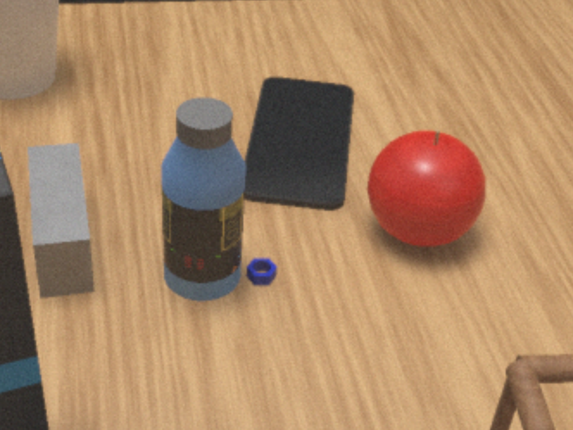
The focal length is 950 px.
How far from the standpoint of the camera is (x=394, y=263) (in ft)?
1.983

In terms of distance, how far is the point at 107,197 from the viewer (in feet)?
2.084

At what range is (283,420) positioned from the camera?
506mm

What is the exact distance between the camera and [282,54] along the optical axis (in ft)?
2.590

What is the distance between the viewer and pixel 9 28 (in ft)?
2.192
